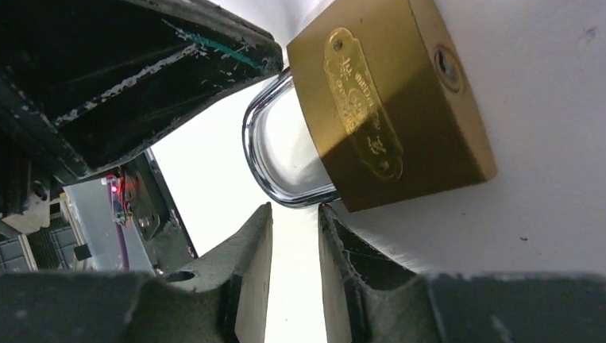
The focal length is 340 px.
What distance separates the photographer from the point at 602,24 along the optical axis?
0.242 feet

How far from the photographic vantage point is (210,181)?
0.227 m

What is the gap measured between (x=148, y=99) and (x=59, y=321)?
9.9 cm

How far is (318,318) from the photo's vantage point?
0.580ft

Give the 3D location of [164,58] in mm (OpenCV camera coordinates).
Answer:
(-44, -36, 107)

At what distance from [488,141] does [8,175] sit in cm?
13.1

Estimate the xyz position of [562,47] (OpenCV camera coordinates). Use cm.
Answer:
(6.0, -2.9, 7.9)

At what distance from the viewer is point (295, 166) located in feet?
0.524

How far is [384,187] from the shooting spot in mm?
108

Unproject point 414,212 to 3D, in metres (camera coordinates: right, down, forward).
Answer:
(0.039, 0.014, 0.119)

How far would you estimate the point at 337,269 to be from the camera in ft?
0.266

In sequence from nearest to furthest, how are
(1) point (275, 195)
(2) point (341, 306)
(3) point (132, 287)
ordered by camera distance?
(3) point (132, 287), (2) point (341, 306), (1) point (275, 195)

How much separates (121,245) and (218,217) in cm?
28.3

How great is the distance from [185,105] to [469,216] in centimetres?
10.3

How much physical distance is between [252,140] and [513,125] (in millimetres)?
119

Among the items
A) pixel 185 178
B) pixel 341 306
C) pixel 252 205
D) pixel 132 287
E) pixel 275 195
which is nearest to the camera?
pixel 132 287

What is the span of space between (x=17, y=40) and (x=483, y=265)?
145 millimetres

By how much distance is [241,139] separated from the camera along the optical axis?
0.613ft

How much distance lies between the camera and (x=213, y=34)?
0.361 ft

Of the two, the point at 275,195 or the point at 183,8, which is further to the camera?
the point at 275,195

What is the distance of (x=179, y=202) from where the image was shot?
0.911 feet

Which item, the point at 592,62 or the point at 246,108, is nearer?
the point at 592,62

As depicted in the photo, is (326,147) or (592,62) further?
(326,147)
